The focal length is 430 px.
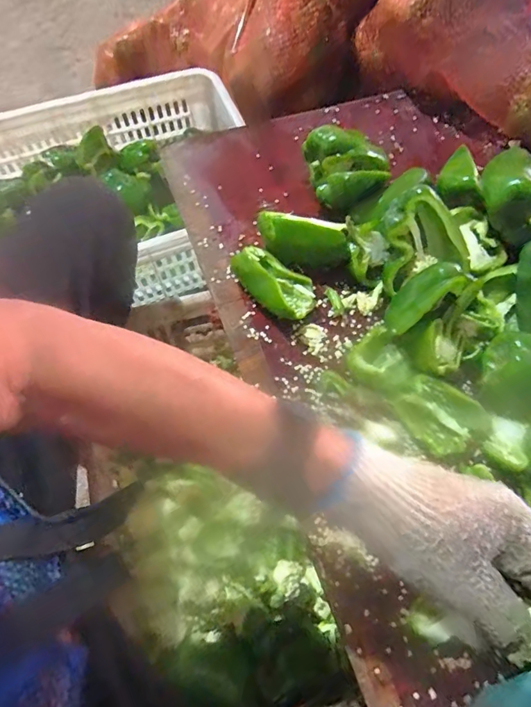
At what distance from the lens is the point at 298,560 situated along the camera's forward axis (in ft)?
1.69

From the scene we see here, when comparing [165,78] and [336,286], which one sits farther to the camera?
[165,78]

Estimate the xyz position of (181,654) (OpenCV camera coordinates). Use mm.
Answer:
(-93, 331, 471)

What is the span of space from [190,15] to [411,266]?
875 mm

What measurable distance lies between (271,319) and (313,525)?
0.719ft

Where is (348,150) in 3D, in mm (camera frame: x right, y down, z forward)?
(97, -237, 501)

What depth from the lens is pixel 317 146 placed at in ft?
1.67

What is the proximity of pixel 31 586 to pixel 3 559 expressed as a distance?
29 millimetres

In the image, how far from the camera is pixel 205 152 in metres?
0.59

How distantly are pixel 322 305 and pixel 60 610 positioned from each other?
14.70 inches

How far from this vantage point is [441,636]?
9.90 inches

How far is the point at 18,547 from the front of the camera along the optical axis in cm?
32.6

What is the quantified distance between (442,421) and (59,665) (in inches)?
14.73

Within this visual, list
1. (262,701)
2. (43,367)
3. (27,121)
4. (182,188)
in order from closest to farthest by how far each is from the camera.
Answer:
(43,367) → (262,701) → (182,188) → (27,121)

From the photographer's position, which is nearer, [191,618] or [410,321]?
[410,321]

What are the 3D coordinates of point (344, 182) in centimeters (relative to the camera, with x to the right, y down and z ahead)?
(9.2, -19.9, 49.7)

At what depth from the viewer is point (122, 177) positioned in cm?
78.5

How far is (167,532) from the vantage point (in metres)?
0.50

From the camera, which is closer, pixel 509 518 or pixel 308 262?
pixel 509 518

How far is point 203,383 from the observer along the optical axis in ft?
0.81

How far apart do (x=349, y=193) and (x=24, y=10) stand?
4.855ft

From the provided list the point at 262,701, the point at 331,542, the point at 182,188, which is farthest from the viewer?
the point at 182,188

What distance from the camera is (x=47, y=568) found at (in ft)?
1.11
